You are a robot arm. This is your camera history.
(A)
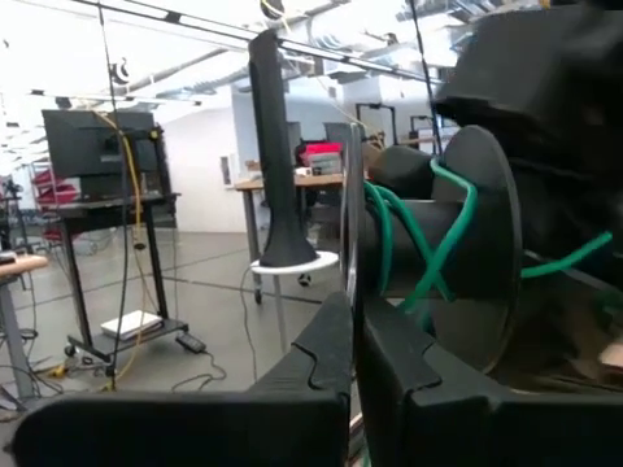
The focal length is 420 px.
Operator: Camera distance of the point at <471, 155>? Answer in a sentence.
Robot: In camera coordinates, the point at <471, 155> has a depth of 5.3 in.
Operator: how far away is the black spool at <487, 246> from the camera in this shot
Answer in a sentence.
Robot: By my estimate, the black spool at <487, 246> is 4.9 in from the camera.
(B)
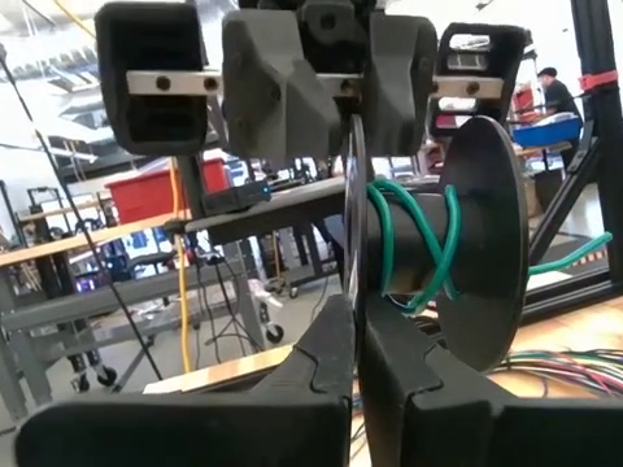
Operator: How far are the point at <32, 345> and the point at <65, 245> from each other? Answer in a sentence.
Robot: The distance from the point at <32, 345> to the point at <65, 245> is 23.1 in.
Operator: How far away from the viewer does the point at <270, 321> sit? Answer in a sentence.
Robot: The range from the camera to the point at <270, 321> is 113.4 in.
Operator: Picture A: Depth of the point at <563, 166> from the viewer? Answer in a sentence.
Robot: The point at <563, 166> appears at a camera distance of 5.4 in.
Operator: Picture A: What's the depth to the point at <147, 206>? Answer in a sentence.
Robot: The point at <147, 206> sits 96.2 in from the camera.
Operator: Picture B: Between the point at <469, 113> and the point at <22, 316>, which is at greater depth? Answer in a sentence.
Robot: Comparing the point at <22, 316> and the point at <469, 113>, the more distant object is the point at <22, 316>.
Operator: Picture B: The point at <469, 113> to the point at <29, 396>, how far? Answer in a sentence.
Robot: distance from the point at <469, 113> to the point at <29, 396> is roughly 104.3 in
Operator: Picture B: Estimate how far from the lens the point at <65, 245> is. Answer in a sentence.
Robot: The distance between the lens and the point at <65, 245> is 78.4 in.
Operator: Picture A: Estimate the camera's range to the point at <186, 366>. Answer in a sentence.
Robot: The camera is separated from the point at <186, 366> by 94.2 in.
